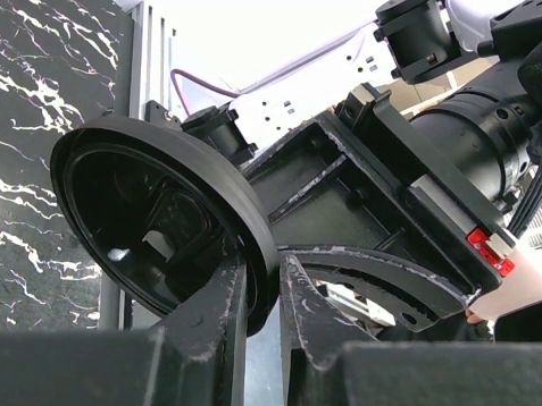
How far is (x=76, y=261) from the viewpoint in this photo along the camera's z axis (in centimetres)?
45.8

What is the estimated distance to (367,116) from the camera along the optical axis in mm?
187

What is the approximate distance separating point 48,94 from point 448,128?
0.456 m

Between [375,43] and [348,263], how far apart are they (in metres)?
0.383

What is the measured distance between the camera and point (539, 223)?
347.7cm

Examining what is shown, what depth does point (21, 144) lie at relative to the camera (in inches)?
17.64

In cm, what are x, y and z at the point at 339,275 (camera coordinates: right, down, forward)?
(3.0, 3.1, 19.2)

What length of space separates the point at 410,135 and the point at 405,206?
3.2 cm

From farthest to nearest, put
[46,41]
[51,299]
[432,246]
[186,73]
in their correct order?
[186,73] → [46,41] → [51,299] → [432,246]

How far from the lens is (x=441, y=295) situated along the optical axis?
167 millimetres

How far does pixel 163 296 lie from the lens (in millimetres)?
176

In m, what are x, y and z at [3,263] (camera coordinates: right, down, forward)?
(-0.237, 0.054, 0.390)

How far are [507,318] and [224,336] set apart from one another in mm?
153

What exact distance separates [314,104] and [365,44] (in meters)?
0.087

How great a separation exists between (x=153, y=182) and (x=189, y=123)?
0.415 meters

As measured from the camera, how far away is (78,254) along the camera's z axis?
0.462m

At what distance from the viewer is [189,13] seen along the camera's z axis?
0.791 meters

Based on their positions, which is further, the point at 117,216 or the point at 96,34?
the point at 96,34

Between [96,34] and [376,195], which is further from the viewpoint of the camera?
[96,34]

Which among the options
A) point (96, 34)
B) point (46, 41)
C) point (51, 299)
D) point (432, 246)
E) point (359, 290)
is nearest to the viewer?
point (432, 246)

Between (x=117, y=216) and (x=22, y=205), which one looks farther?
(x=22, y=205)

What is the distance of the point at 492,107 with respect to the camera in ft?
0.686

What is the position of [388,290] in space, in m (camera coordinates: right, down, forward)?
(0.051, 0.039, 0.194)
